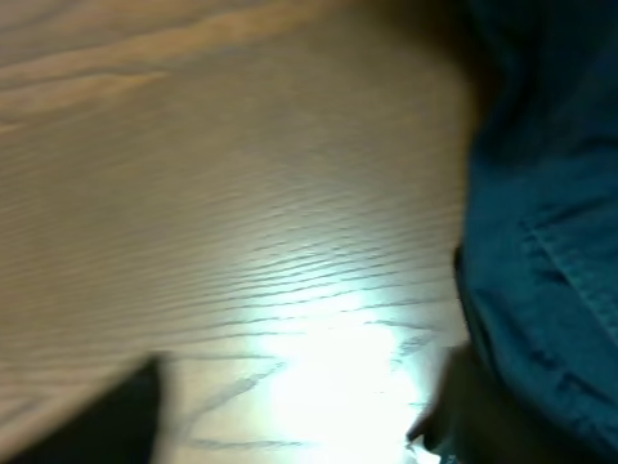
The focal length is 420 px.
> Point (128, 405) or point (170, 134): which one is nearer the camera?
Point (128, 405).
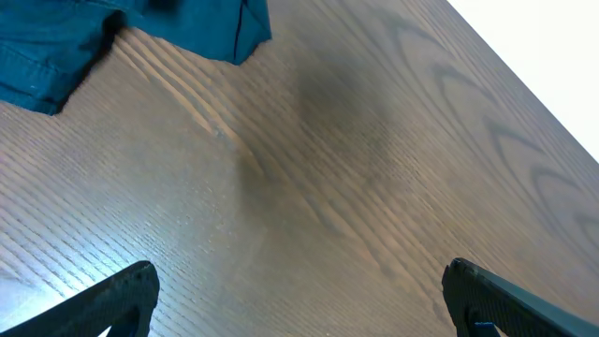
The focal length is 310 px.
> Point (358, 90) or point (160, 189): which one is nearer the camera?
Point (160, 189).
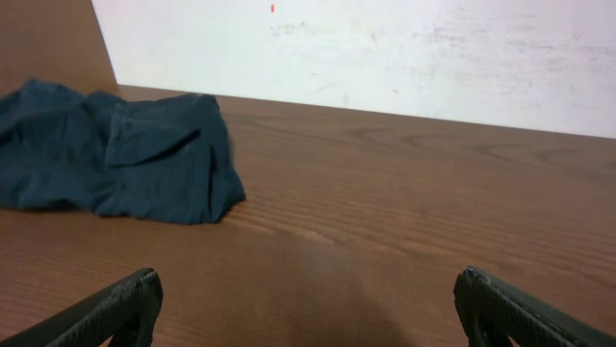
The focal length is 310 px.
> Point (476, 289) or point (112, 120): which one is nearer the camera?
Point (476, 289).
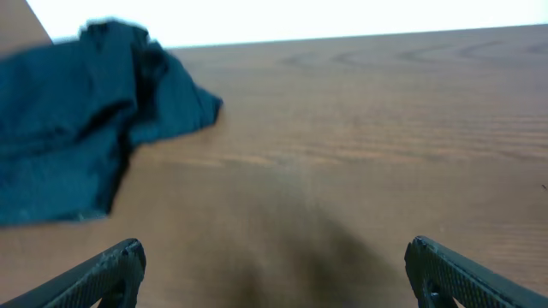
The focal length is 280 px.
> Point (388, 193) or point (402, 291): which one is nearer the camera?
Point (402, 291).
